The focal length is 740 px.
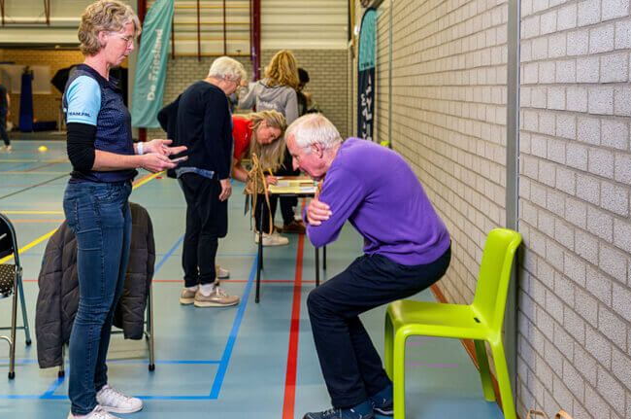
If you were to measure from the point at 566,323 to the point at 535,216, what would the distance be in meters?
0.46

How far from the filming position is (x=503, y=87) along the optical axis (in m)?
3.14

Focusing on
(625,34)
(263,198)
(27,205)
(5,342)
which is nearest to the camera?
(625,34)

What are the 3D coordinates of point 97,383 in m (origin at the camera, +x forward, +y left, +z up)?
(3.05, 0.90, -0.72)

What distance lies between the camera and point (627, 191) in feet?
6.33

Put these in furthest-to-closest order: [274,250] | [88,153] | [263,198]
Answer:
[274,250], [263,198], [88,153]

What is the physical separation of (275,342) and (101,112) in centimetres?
184

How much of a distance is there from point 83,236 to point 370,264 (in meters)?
1.06

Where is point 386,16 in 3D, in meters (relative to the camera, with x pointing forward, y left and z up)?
(7.83, -0.75, 2.04)

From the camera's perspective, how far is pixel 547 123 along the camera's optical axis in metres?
2.56

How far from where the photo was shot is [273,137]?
5087 mm

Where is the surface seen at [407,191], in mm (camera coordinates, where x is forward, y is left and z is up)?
(2721, -336, 68)

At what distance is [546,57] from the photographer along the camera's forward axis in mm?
2553

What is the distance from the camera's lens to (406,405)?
3.14 m

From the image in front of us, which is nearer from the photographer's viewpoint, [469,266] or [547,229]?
[547,229]

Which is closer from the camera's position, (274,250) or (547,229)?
(547,229)

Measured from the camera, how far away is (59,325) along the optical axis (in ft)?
10.3

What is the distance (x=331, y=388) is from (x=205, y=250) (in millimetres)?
1911

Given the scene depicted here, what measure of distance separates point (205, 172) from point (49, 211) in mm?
4562

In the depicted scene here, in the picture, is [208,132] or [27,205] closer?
[208,132]

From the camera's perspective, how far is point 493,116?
3309 mm

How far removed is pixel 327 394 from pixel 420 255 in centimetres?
90

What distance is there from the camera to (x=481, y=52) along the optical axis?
358 cm
